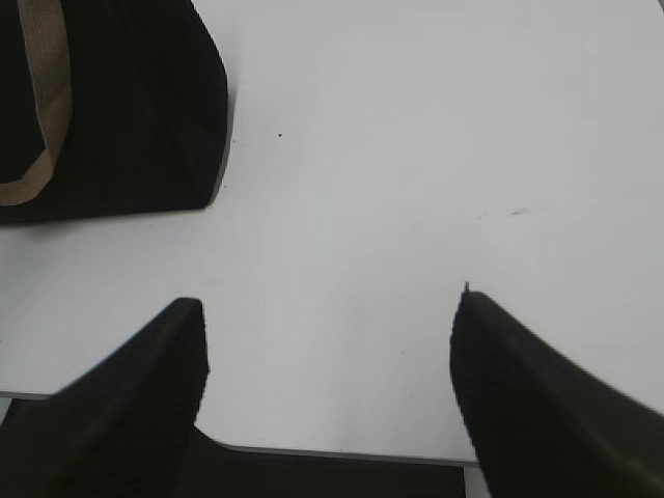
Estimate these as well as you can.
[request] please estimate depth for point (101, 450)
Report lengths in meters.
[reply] 0.069 m.
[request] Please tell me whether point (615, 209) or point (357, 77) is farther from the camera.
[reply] Point (357, 77).
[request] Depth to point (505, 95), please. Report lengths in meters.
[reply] 0.449 m.
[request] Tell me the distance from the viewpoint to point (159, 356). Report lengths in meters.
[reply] 0.091 m.
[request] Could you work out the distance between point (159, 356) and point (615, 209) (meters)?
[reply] 0.369 m.
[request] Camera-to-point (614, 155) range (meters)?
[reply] 0.400 m.
